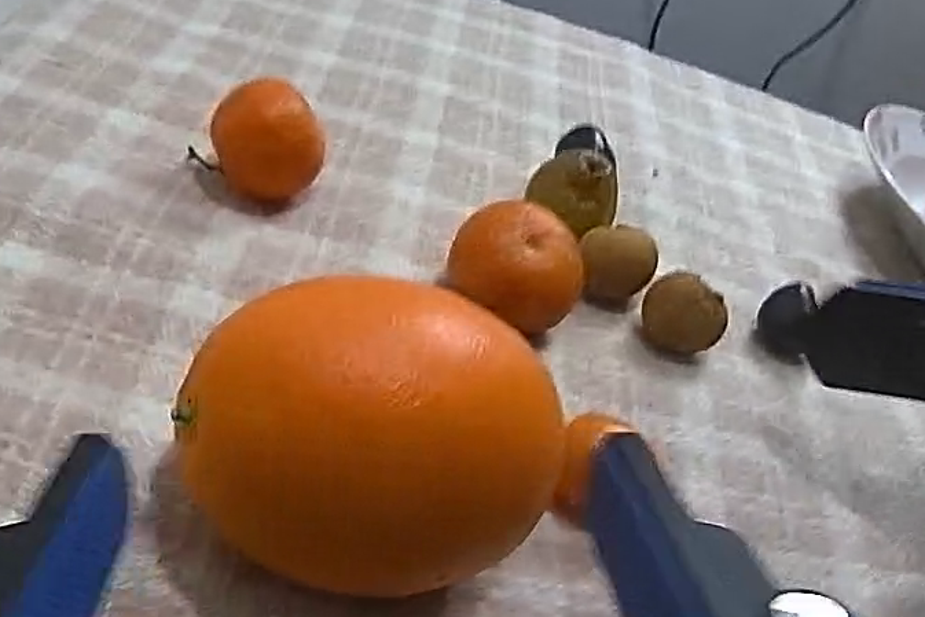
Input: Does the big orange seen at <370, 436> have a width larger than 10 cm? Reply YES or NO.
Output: NO.
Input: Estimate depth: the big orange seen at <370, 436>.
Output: ~14 cm.
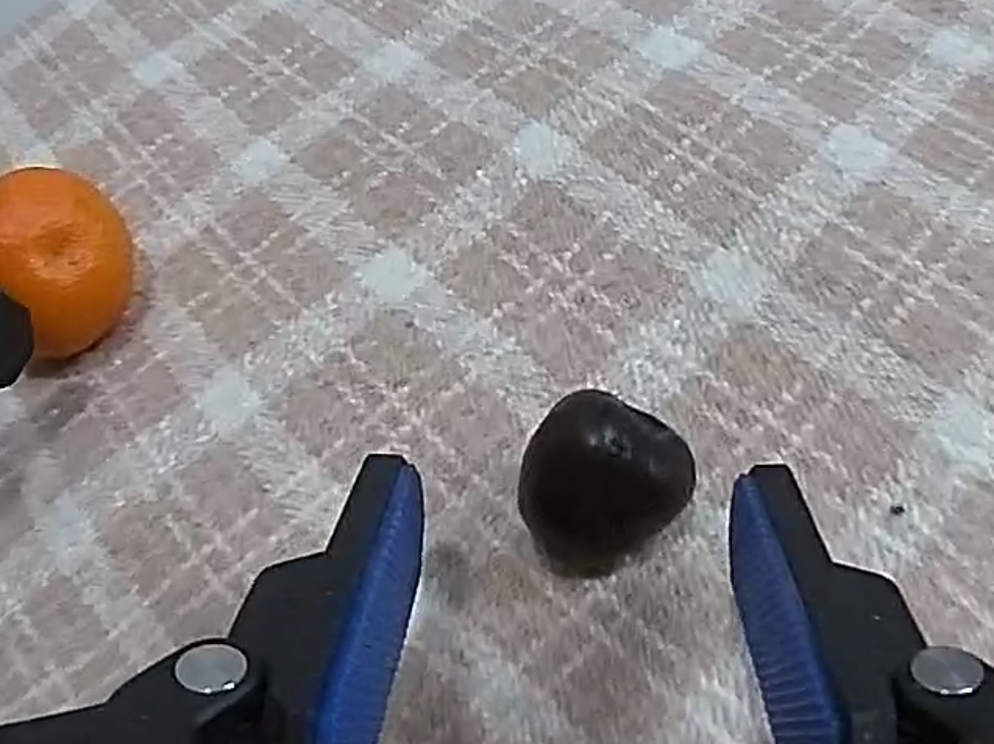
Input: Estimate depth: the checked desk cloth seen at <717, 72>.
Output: ~20 cm.
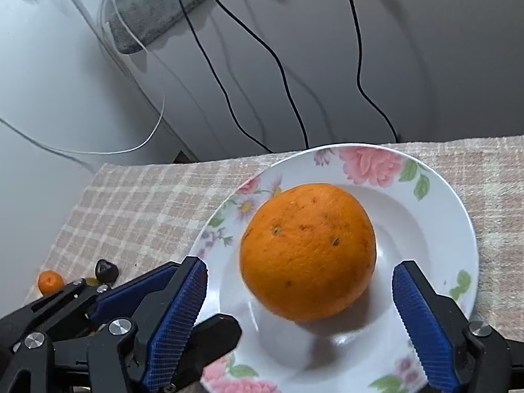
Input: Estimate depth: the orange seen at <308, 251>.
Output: ~14 cm.
